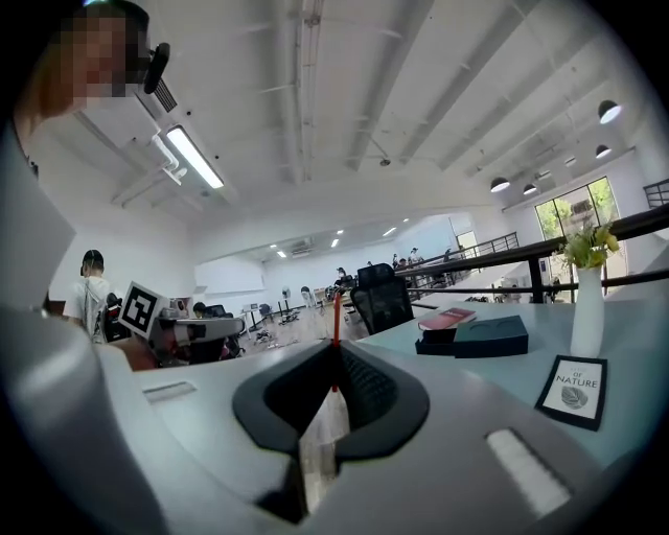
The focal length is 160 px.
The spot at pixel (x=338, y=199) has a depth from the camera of 351.5 cm.
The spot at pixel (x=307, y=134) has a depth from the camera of 207.7 cm.
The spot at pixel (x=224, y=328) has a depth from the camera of 21.3 cm.
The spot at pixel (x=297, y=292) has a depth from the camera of 492.8 cm.
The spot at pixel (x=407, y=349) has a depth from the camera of 59.7 cm.
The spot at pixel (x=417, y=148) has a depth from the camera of 312.7 cm.
